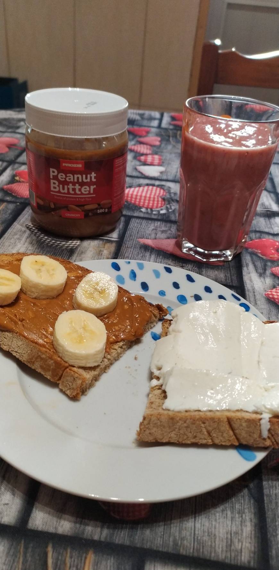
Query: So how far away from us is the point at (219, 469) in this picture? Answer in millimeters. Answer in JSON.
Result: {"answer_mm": 279}
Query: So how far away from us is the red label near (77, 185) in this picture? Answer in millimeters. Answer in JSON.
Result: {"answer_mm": 417}
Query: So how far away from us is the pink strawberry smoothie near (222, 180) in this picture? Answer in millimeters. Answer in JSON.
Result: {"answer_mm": 414}
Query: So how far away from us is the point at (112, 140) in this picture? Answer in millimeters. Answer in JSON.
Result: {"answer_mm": 416}
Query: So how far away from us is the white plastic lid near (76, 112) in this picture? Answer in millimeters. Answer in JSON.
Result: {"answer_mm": 391}
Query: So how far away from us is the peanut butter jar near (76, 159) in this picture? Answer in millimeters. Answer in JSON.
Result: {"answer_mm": 406}
